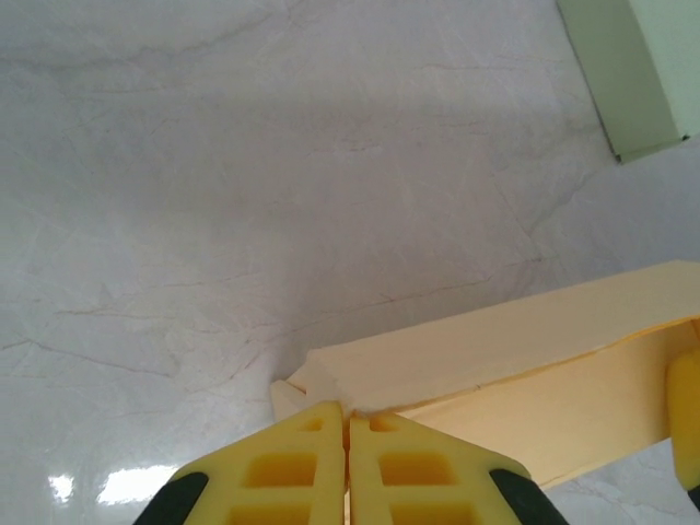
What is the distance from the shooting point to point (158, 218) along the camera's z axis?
195mm

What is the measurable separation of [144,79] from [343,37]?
9.8cm

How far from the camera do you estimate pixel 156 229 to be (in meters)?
0.195

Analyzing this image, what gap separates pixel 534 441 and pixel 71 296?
0.623 feet

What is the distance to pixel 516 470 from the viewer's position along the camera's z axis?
0.207 ft

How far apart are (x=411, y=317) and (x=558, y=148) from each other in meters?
0.136

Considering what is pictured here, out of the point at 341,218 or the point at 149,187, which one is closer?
the point at 149,187

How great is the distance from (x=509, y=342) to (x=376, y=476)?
0.067 meters

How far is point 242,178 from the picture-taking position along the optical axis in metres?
0.205

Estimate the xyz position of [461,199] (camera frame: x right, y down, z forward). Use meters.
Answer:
(0.065, -0.036, 0.237)

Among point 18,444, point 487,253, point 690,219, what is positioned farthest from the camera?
point 690,219

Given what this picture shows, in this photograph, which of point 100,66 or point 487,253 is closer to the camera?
point 100,66

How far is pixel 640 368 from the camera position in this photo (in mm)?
142

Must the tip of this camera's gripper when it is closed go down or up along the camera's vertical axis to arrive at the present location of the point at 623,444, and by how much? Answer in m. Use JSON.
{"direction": "down", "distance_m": 0.026}

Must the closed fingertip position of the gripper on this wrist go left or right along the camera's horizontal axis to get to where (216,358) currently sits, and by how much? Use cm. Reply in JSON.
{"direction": "left", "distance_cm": 6.1}

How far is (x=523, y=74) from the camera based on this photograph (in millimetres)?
246

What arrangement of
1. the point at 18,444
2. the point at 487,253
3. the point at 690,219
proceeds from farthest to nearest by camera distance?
1. the point at 690,219
2. the point at 487,253
3. the point at 18,444

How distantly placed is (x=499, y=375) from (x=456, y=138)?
0.166 meters

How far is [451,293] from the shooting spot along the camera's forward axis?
0.777ft

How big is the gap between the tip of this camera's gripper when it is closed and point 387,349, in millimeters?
25

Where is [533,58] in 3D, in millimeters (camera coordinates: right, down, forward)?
(110, -119, 248)

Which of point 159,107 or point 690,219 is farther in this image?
point 690,219

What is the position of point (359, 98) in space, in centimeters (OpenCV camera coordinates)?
(0.8, -8.5, 22.0)

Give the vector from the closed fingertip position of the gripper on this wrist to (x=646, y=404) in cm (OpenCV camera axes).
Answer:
(10.3, 1.3, 5.2)

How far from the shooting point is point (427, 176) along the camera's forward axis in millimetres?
231

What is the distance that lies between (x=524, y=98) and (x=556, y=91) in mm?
23

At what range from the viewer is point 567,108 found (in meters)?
0.255
